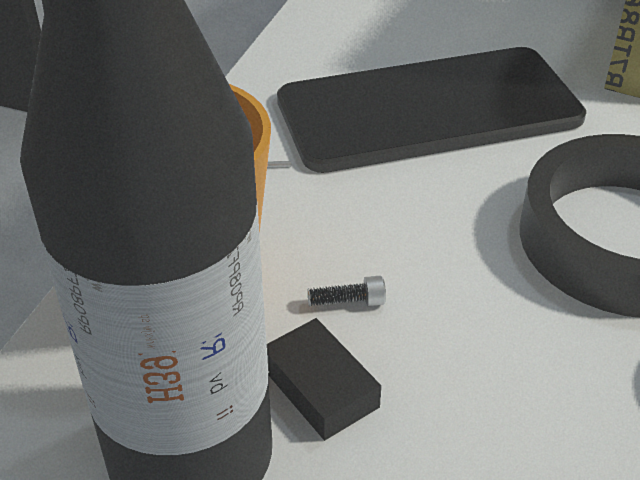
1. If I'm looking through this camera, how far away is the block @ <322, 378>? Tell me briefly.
Depth: 13.4 inches.
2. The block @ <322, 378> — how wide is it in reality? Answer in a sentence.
It's about 1.1 inches across.
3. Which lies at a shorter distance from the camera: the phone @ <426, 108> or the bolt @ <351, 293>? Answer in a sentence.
The bolt sits closer.
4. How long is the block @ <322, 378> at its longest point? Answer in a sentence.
That's around 1.7 inches.
